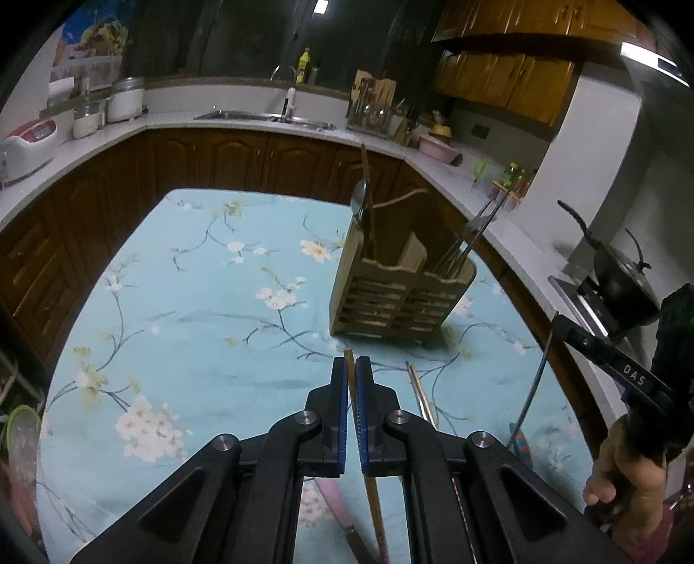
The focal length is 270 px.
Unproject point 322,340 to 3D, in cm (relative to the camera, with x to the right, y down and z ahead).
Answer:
(-3.5, 5.3, 32.2)

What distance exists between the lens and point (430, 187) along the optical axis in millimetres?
1055

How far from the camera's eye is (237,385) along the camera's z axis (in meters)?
0.249

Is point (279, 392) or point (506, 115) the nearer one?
point (279, 392)

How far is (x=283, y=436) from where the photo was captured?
0.070m

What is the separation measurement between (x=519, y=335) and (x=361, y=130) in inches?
61.64

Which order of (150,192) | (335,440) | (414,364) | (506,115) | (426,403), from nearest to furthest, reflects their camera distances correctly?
(335,440) < (426,403) < (414,364) < (506,115) < (150,192)

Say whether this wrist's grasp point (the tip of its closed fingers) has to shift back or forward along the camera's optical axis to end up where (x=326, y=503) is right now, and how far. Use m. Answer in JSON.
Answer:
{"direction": "forward", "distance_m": 0.057}

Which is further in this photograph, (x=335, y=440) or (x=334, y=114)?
(x=334, y=114)

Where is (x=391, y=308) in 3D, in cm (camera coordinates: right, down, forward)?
(4.8, 1.3, 31.6)

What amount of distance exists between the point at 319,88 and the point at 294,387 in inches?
71.86

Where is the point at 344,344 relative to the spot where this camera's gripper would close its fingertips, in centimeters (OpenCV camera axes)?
(-0.8, 2.3, 19.8)

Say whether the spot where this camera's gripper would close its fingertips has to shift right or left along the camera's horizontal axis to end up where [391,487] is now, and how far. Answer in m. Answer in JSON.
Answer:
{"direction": "right", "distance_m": 0.039}

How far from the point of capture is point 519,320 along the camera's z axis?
0.498 meters

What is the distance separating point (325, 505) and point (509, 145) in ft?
5.769

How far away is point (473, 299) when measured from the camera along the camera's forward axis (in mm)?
497

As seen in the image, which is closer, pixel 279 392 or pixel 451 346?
pixel 279 392

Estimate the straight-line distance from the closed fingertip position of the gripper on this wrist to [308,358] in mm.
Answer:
178

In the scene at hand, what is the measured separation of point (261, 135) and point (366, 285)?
120.3 centimetres

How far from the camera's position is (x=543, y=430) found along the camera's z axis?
0.298 m

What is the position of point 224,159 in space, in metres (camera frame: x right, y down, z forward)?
(-0.647, -0.700, 1.122)

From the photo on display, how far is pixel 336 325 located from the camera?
328 mm

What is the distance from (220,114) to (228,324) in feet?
5.170

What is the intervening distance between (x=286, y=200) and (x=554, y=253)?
36.10 inches

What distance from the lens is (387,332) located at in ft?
1.133

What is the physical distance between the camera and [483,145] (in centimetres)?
139.5

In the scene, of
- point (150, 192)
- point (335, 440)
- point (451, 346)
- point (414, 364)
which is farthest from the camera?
point (150, 192)
